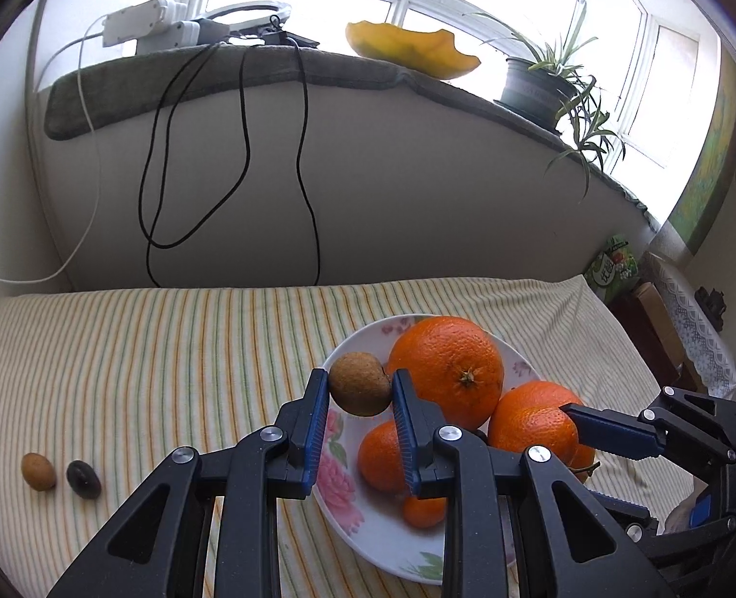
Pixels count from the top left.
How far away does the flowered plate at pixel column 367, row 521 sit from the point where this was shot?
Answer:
around 11.2cm
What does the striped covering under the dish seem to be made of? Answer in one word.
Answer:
Fabric
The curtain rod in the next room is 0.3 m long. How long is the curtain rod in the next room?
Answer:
The curtain rod in the next room is 0.3 m long.
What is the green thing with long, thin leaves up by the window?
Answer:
A potted plant
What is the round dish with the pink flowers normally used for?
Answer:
Serving or holding food
